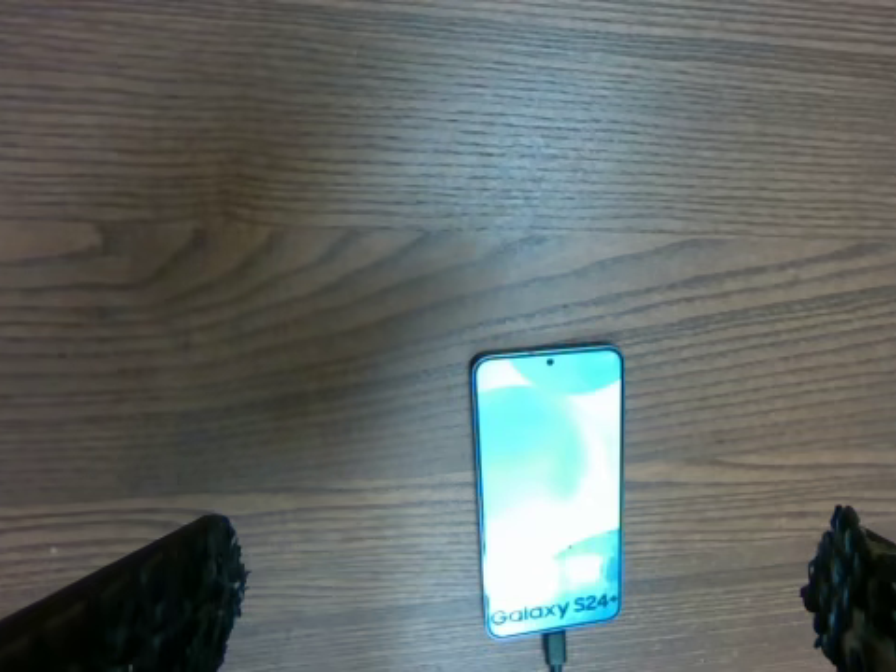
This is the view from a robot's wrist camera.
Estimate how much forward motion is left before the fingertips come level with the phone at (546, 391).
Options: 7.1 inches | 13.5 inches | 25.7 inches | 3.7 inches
7.1 inches
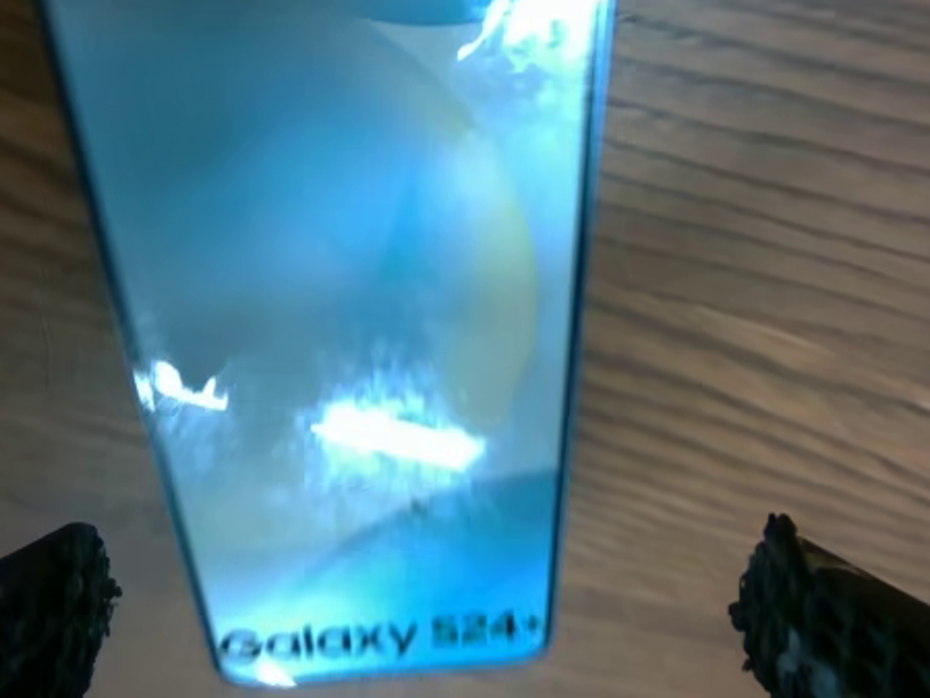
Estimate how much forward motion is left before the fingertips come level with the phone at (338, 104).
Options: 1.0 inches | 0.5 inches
1.0 inches
